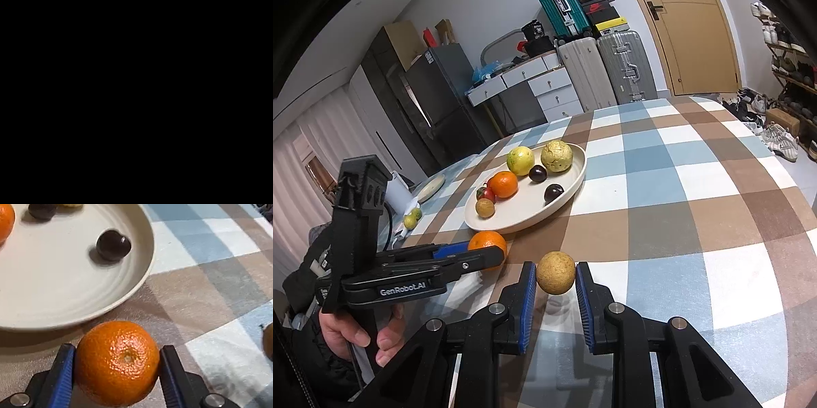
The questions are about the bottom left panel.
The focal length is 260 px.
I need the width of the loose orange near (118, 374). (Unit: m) 0.038 m
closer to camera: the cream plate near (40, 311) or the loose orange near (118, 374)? the loose orange
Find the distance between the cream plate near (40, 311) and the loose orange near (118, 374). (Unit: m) 0.076 m
